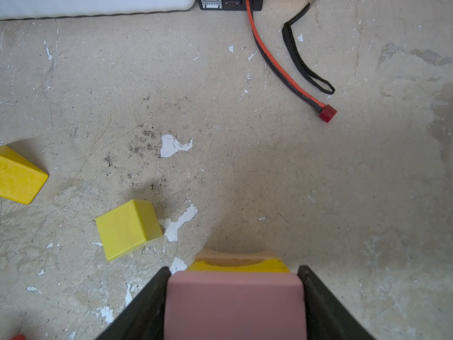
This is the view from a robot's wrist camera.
Reading this image like a line of English text, which would you reach first, the yellow block @ (129, 225) or the pink block @ (220, 305)?

the yellow block

To keep clear of the yellow block @ (129, 225), which way should the gripper head, left or right, from the camera's view?

right

